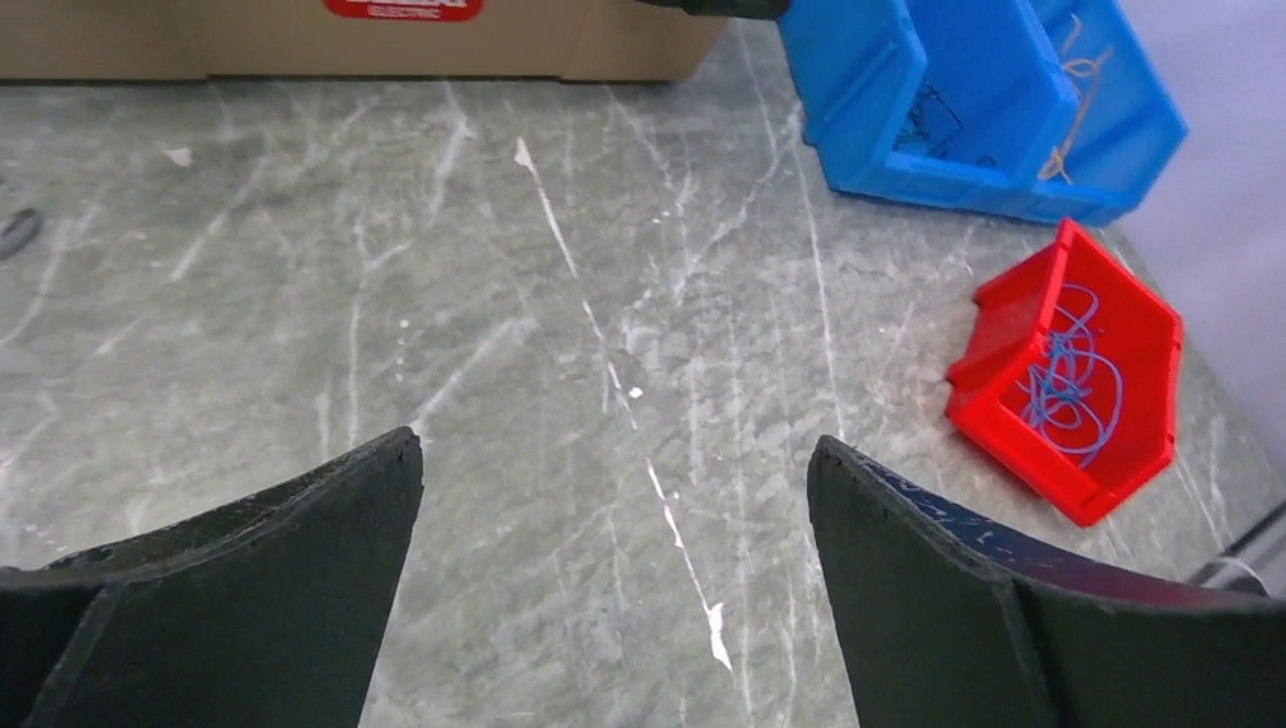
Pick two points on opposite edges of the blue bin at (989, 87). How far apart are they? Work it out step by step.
Real span ≈ 19.2 cm
Edge pixels: (804, 104), (1077, 104)
Apparent span = 1077 - 804 = 273 px
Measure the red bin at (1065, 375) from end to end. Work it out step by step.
Real span ≈ 17.2 cm
Edge pixels: (977, 290), (1169, 462)
Apparent span = √((1169 - 977)² + (462 - 290)²) = 258 px
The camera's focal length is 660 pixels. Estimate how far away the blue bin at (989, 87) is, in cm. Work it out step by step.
Distance from the camera = focal length × real span / apparent span = 660 × 19.2 / 273 = 46.4 cm
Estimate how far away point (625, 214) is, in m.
0.415
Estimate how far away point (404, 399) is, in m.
0.318
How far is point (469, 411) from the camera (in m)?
0.329
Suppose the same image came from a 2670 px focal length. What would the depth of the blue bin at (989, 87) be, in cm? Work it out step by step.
Distance from the camera = focal length × real span / apparent span = 2670 × 19.2 / 273 = 187.8 cm
